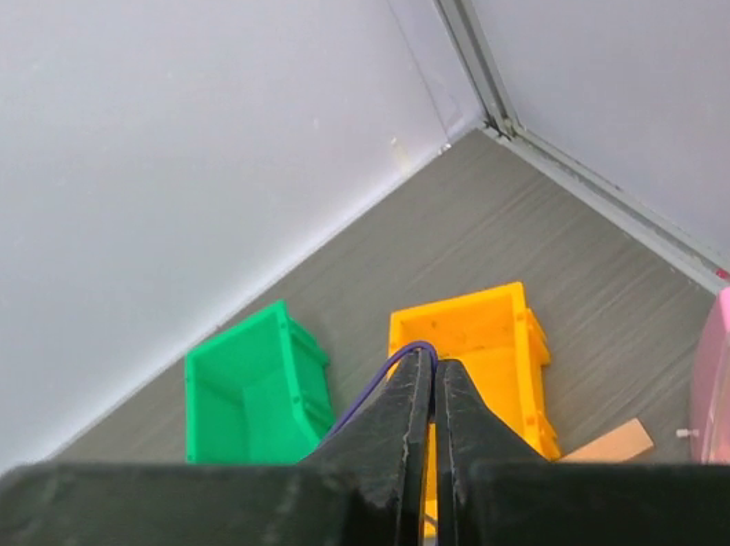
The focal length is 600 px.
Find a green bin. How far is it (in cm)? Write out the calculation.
Location: (259, 417)
Edge pixels: (186, 383), (326, 380)
Span in pixels = √((326 - 186)² + (383 - 380)²) = 140 px
Actual span ≈ 13.4 cm
Distance from the camera = focal length × actual span / span in pixels = 600 × 13.4 / 140 = 57.4 cm
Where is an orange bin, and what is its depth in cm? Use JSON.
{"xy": [482, 332], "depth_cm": 52.7}
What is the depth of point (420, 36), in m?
0.678
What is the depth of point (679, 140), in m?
0.484
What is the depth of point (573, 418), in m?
0.486
